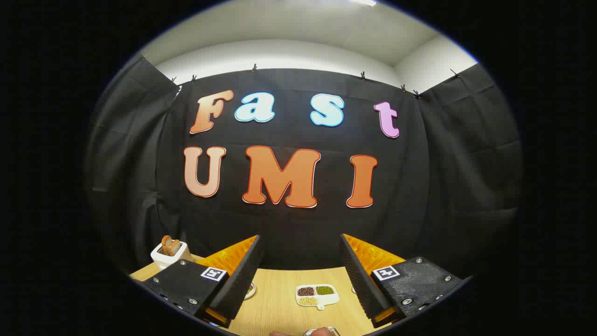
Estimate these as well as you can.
Relative to the camera, the surface at (294, 278) sits at a depth of 50.1 centimeters.
The distance from the camera to the surface at (269, 171) is 65.9 centimeters.
From the lens, the surface at (217, 242) is about 65.5 centimeters away.
As the crow flies, the surface at (313, 169) to the surface at (269, 171) is 19.2 centimeters.
The straight-line distance between the surface at (381, 74) and the surface at (294, 278) is 144.8 centimeters.
The surface at (434, 184) sits 68.1 centimeters from the camera.
The surface at (381, 74) has a depth from the camera of 73.8 centimeters.
